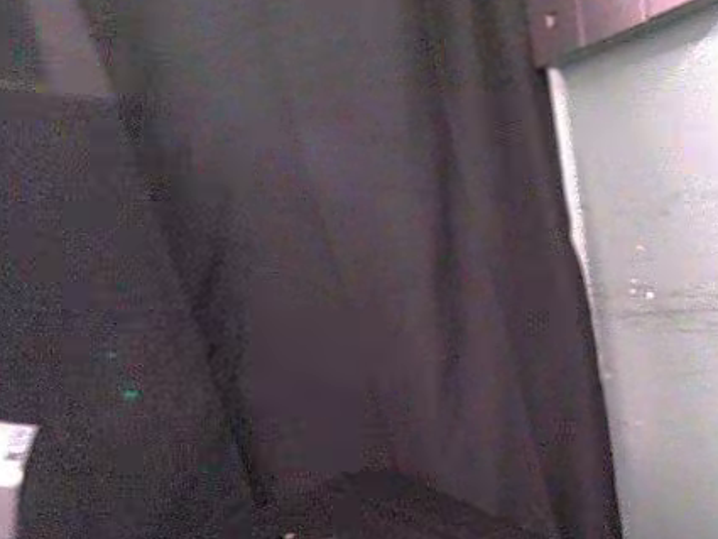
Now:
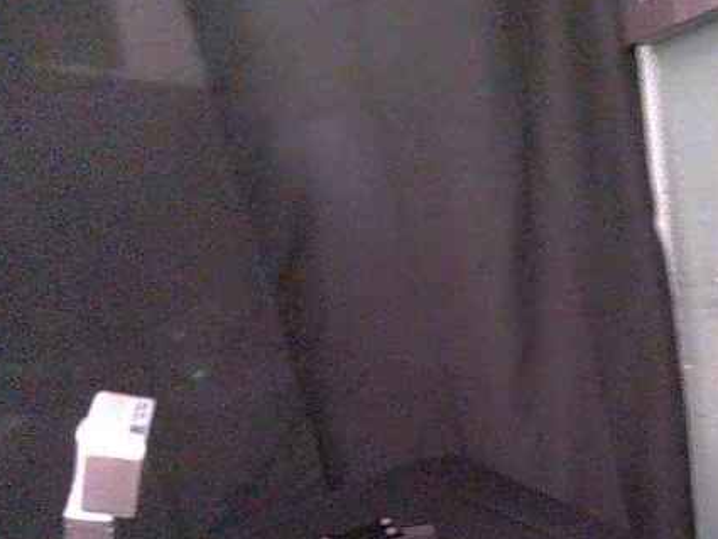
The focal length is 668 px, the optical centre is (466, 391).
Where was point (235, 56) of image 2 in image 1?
[147, 77]
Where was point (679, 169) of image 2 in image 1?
[592, 185]
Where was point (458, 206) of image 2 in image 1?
[379, 223]
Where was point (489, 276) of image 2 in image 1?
[411, 290]
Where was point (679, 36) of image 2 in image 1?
[584, 60]
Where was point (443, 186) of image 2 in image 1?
[363, 203]
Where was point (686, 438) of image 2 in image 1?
[608, 443]
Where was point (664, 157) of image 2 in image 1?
[577, 174]
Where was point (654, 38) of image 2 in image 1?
[561, 61]
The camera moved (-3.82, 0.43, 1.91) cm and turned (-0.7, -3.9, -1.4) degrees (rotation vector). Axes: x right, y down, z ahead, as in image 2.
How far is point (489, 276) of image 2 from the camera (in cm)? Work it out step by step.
In image 1: (411, 290)
Lens distortion: small
Corrected for the turn = (411, 290) rotated by (0.7, 3.9, 1.4) degrees = (459, 281)
Shift in x = 459 − 489 = -30 px
Pixels from centre = 459 − 466 = -7 px
Depth = (focal length × move right − pixels from centre × move ahead) / shift = (668 × (-3.82) − (-7) × 1.91) / (-30) = (-2551.76 − (-13.37)) / (-30) = -2538.39 / (-30) = 84.6 cm
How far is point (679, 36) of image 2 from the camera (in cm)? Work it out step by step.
In image 1: (584, 60)
Lens distortion: small
Corrected for the turn = (584, 60) rotated by (0.7, 3.9, 1.4) degrees = (641, 48)
Shift in x = 641 − 679 = -38 px
Pixels from centre = 641 − 466 = 175 px
Depth = (focal length × move right − pixels from centre × move ahead) / shift = (668 × (-3.82) − 175 × 1.91) / (-38) = (-2551.76 − 334.25) / (-38) = -2886.01 / (-38) = 75.9 cm
